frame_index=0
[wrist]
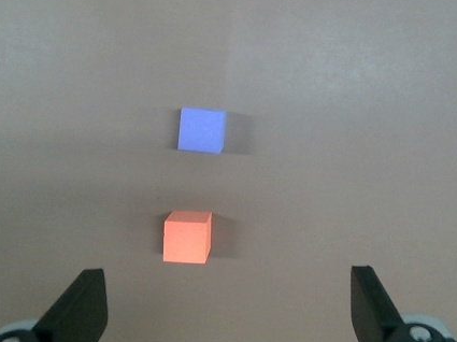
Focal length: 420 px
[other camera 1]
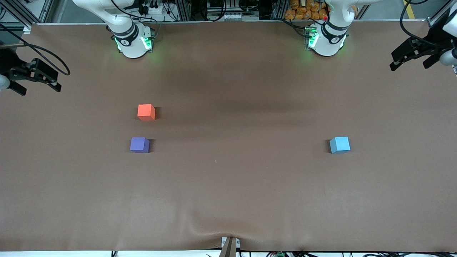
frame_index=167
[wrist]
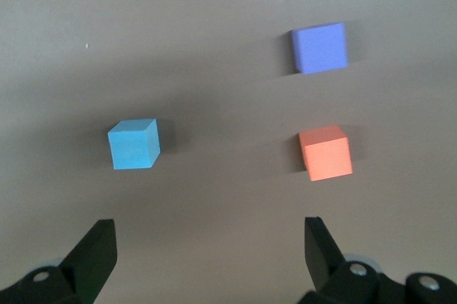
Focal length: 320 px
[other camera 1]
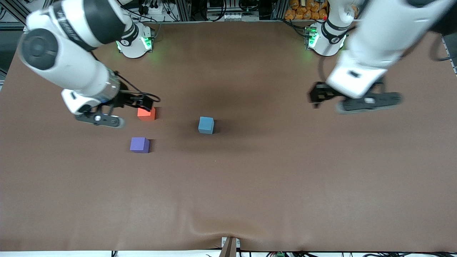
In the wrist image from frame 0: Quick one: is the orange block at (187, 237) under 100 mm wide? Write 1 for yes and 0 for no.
1
